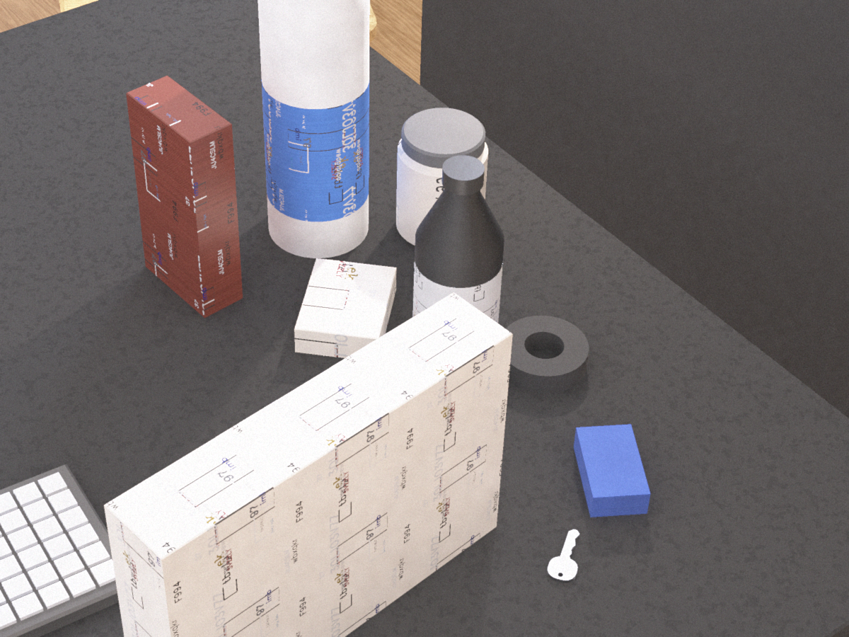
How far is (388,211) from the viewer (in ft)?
4.83

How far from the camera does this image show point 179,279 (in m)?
1.36

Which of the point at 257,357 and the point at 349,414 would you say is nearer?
the point at 349,414

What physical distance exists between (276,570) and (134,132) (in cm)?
44.2

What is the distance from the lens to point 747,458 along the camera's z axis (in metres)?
1.26

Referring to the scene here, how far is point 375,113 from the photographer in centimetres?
158.5

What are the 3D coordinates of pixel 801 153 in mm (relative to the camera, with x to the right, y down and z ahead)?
(364, -159, 1593)

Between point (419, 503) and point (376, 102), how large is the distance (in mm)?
600

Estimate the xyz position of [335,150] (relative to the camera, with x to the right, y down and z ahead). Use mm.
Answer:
(-73, -137, 1350)

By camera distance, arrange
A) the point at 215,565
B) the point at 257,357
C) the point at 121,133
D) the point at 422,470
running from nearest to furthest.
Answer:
the point at 215,565, the point at 422,470, the point at 257,357, the point at 121,133

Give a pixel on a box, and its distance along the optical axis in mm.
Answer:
[344, 308], 1335 mm

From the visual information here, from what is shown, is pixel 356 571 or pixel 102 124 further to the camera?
pixel 102 124

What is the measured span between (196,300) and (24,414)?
17.2 cm

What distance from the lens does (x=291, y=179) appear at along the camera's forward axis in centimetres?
137.0

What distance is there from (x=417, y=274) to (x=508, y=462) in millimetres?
160

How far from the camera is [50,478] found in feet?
3.94

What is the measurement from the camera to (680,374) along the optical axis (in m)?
1.32

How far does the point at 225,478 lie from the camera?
0.97 m
